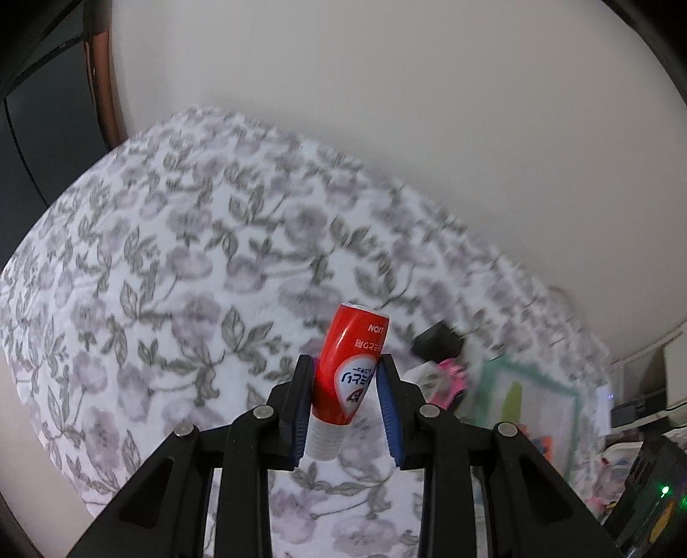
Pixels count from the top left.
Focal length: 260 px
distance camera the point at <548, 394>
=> about 12.2 inches
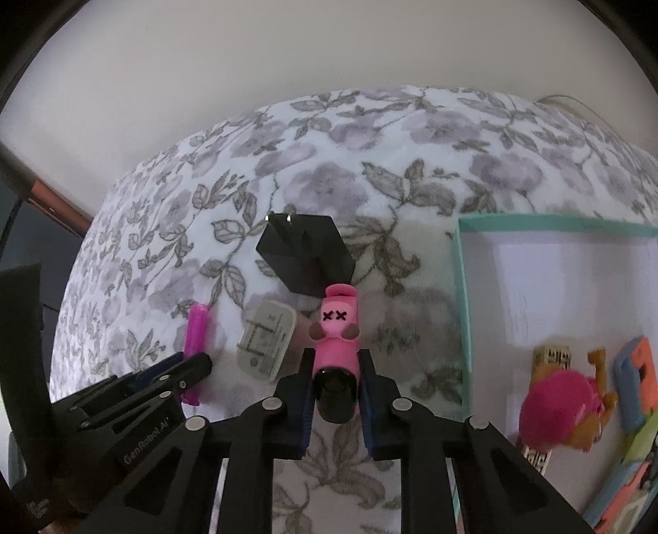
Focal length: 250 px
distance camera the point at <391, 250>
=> about 6.4 inches
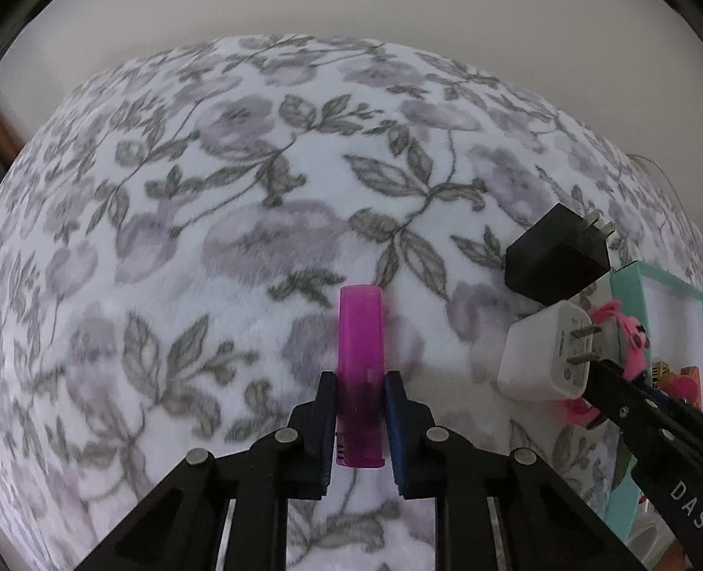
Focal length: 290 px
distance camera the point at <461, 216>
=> about 6.4 inches
